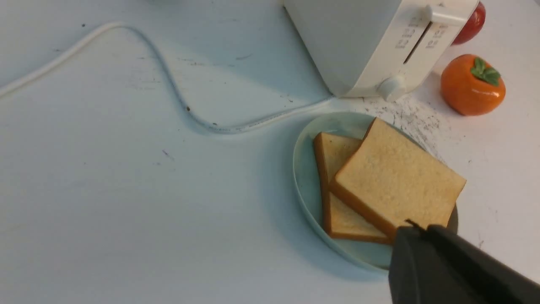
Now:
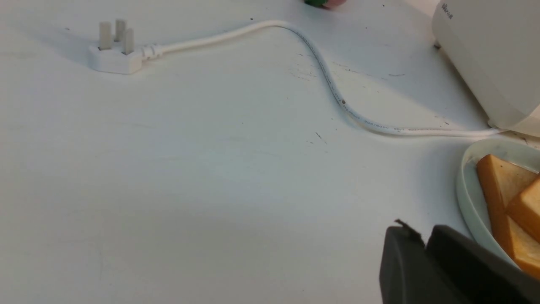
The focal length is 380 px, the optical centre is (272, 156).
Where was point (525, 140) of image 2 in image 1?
[363, 99]
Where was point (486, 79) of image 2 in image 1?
[320, 53]
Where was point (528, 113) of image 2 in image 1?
[353, 84]
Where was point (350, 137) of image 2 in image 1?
[197, 145]
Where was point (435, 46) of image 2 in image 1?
[283, 8]
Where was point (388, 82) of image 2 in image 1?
[235, 68]
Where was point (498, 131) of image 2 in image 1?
[336, 98]
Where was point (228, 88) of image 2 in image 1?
[65, 124]
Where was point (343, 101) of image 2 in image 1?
[188, 108]
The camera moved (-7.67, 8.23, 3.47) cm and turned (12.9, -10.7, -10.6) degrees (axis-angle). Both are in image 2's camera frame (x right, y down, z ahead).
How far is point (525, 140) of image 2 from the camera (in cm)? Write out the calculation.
In image 1: (363, 99)
Lens distortion: small
Corrected for the turn = (363, 99) rotated by (-12.9, 10.7, 10.6) degrees = (444, 210)
Shift in x = 444 − 525 = -81 px
Pixels from centre = 444 − 272 = 172 px
Depth = (focal length × move right − pixels from centre × move ahead) / shift = (380 × (-7.67) − 172 × 3.47) / (-81) = (-2914.6 − 596.84) / (-81) = -3511.44 / (-81) = 43.4 cm
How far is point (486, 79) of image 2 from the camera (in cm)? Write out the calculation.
In image 1: (320, 53)
Lens distortion: small
Corrected for the turn = (320, 53) rotated by (-12.9, 10.7, 10.6) degrees = (403, 155)
Shift in x = 403 − 486 = -83 px
Pixels from centre = 403 − 272 = 131 px
Depth = (focal length × move right − pixels from centre × move ahead) / shift = (380 × (-7.67) − 131 × 3.47) / (-83) = (-2914.6 − 454.57) / (-83) = -3369.17 / (-83) = 40.6 cm
